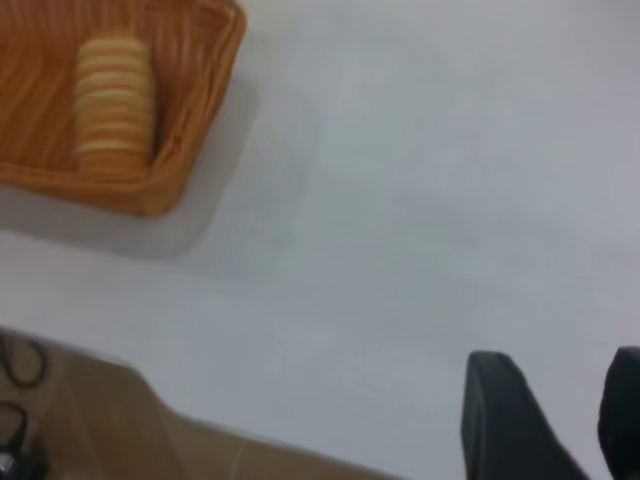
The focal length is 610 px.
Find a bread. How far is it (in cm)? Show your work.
Pixel: (114, 75)
Edge pixels: (75, 103), (155, 103)
Size in the image = 155 − 75 = 80 px
Physical size ≈ 5.9 cm
Distance = focal length × physical size / size in the image = 610 × 5.9 / 80 = 45.0 cm
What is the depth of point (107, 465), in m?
1.112
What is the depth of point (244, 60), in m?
0.571
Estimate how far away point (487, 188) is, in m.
0.509
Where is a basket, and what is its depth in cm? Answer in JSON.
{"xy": [194, 35], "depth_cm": 50.4}
